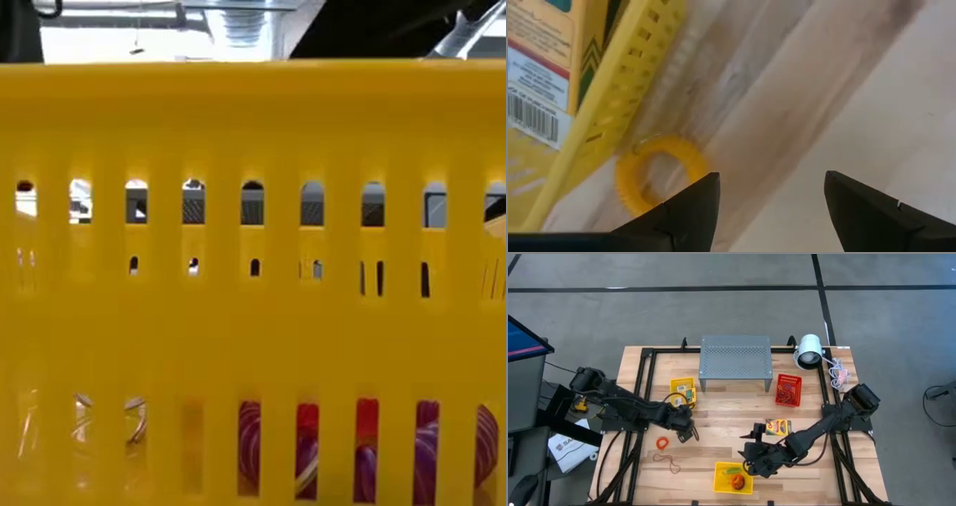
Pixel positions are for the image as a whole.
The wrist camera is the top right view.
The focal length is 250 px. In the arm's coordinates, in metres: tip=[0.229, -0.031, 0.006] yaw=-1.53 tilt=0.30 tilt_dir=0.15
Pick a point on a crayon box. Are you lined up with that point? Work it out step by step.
Crayon box: at (542, 69)
Where the gripper would land: (773, 174)
Offset right in the image ≈ -0.088 m
Offset up in the image ≈ 0.047 m
Image right, in the arm's axes = (cos(yaw), sin(yaw)) = (cos(-1.53), sin(-1.53)) = (0.041, -0.999)
Image up, in the arm's axes = (-sin(yaw), cos(yaw)) = (0.999, 0.041)
Move = offset right × image right + offset up × image up = -0.088 × (0.041, -0.999) + 0.047 × (0.999, 0.041) = (0.043, 0.090) m
New position = tip + move = (0.229, -0.031) + (0.043, 0.090) = (0.272, 0.059) m
Distance to move = √(0.043² + 0.090²) = 0.100 m
Lined up (within 0.02 m)? 0.100 ≥ 0.02, so no
